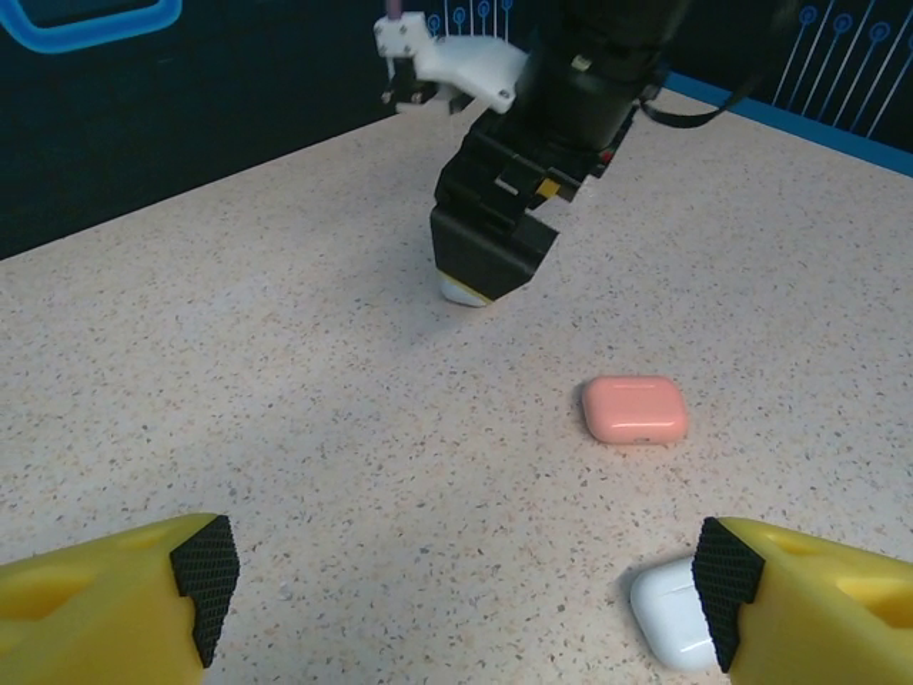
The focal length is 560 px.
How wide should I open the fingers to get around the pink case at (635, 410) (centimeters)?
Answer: around 4.2 cm
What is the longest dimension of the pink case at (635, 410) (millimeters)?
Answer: around 61 mm
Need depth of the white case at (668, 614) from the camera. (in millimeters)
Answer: around 248 mm
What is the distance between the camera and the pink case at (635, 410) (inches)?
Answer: around 12.8 in
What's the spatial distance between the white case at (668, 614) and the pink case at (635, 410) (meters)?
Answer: around 0.113 m
